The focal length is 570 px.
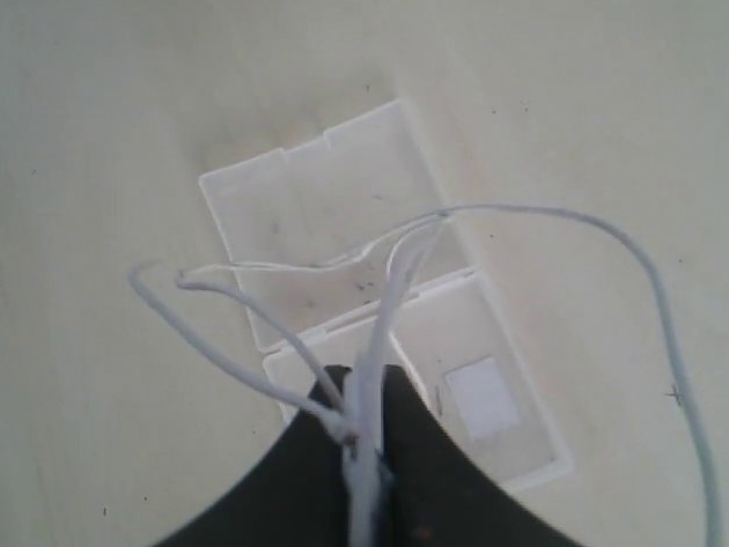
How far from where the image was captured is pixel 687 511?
254 mm

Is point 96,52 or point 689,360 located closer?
point 689,360

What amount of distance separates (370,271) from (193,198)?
0.100m

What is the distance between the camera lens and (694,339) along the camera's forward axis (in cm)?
26.7

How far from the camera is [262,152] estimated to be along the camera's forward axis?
0.296 m

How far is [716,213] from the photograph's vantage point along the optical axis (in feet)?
0.910

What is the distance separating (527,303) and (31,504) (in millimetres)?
250

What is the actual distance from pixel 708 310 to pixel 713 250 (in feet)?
0.096

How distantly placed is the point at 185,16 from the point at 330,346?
0.200 meters

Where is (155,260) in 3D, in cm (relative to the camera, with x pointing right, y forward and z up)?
(-10.5, 28.8, 0.7)

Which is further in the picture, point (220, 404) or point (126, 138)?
point (126, 138)

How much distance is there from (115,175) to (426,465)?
270 millimetres

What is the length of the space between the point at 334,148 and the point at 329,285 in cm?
7.2

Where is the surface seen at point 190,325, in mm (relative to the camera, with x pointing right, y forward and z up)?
(-85, 281, -25)

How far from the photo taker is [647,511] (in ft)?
0.836

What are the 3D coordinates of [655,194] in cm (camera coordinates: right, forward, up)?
(14.2, 28.1, 3.9)

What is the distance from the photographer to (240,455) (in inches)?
10.58

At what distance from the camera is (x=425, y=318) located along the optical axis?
27.4 cm

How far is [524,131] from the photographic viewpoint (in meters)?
0.291

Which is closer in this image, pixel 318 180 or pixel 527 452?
pixel 527 452

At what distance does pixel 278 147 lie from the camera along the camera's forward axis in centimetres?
29.5
